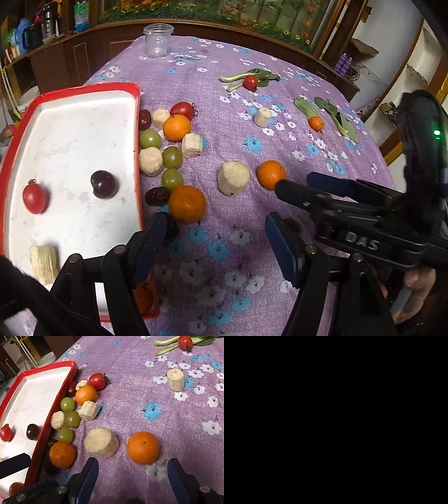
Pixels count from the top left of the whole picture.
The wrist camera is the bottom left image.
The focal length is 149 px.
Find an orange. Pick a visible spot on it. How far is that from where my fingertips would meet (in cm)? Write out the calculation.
Where the fingertips would meet: at (133, 463), depth ~ 12.9 cm
Orange: at (143, 447), depth ~ 14.9 cm
Ahead = object depth - fingertip depth = 14.9 - 12.9 = 2.0 cm
Right of the fingertips ~ 1.0 cm
Down from the fingertips ~ -1.1 cm
Straight-line distance = sqrt(ahead**2 + right**2 + down**2) = sqrt(2.0**2 + 1.0**2 + (-1.1)**2) = 2.5 cm
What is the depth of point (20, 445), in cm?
22.2
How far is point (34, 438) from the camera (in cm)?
21.4
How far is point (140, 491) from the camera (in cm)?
14.9
